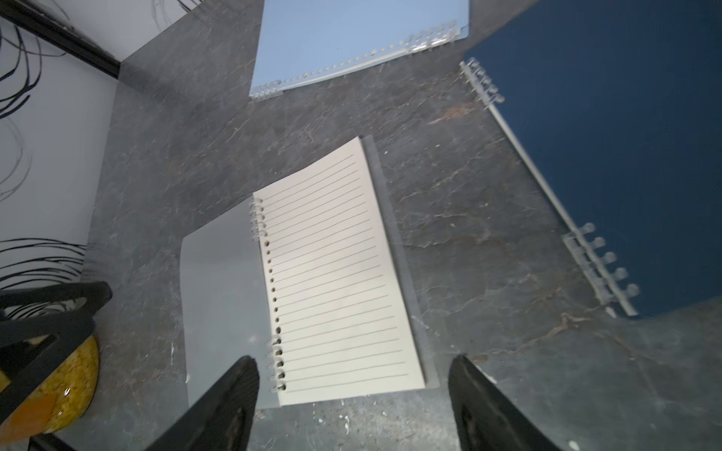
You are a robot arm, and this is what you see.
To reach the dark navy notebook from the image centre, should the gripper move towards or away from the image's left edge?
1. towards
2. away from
2. away from
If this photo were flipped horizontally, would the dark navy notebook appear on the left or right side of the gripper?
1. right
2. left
2. left
